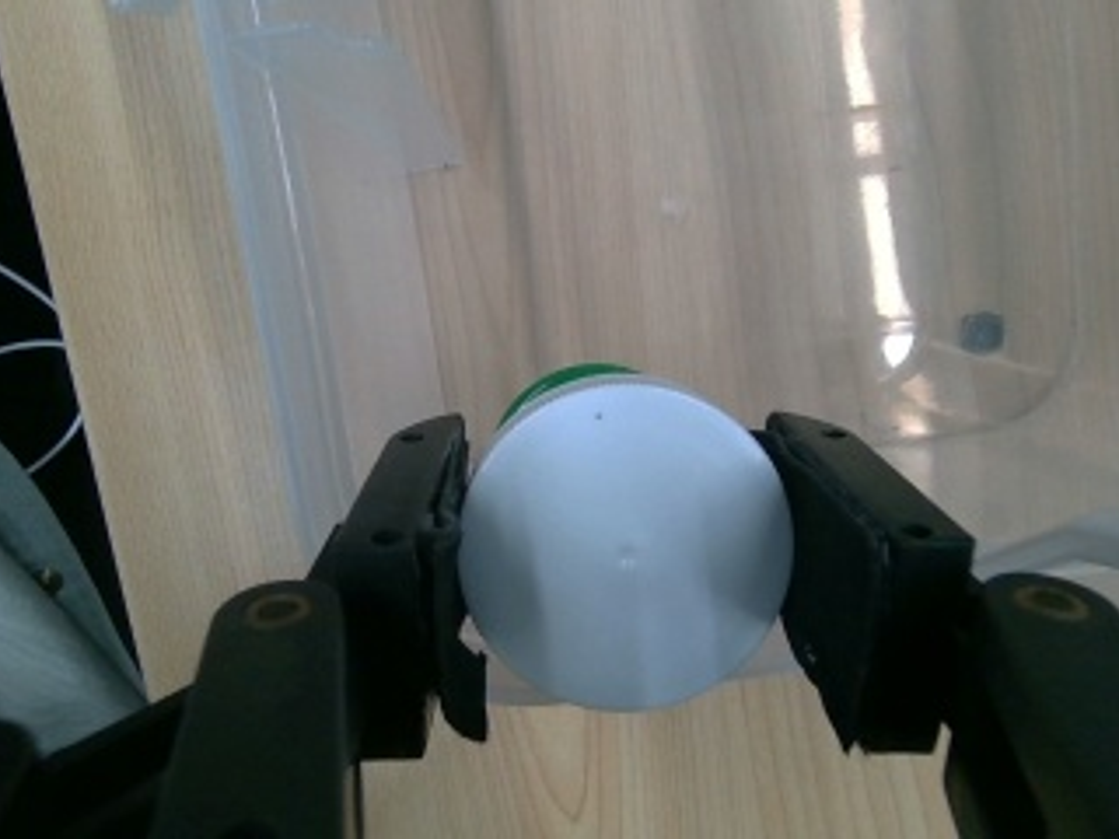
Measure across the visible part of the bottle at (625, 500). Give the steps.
Real size ≈ 3.8 cm
Opposite edges: (625, 375), (625, 707)
Apparent size = 707 - 375 = 332 px
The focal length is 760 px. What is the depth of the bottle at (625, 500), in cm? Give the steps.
Distance = focal length · real size / apparent size = 760 · 3.8 / 332 = 8.7 cm
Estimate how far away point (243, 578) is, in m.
0.217
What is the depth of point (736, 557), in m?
0.086
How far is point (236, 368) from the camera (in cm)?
20.8
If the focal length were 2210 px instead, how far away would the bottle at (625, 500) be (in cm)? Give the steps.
Distance = focal length · real size / apparent size = 2210 · 3.8 / 332 = 25.3 cm
